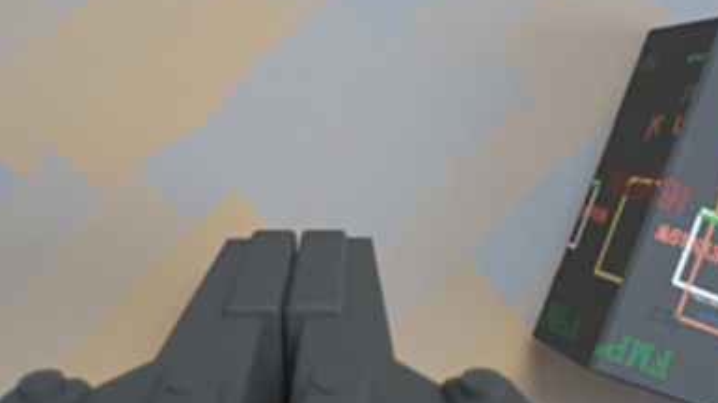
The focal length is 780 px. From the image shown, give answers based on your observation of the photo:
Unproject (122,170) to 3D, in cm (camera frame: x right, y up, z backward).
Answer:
(-4.2, 0.5, -13.9)

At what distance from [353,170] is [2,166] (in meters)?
0.06

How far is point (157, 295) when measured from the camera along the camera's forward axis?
0.14 m

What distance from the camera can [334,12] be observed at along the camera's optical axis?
0.473ft

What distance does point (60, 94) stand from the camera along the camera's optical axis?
13.5 cm

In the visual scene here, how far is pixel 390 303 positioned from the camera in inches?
6.02

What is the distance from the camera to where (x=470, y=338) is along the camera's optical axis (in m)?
0.16

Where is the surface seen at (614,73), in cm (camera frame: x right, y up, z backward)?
(5.2, 2.6, -15.8)

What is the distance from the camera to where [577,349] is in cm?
14.3

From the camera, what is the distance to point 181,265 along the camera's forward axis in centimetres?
14.3

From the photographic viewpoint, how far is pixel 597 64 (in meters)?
0.16

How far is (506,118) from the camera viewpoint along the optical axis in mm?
154

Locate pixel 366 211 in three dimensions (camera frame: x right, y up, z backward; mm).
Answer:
(1, -2, -150)
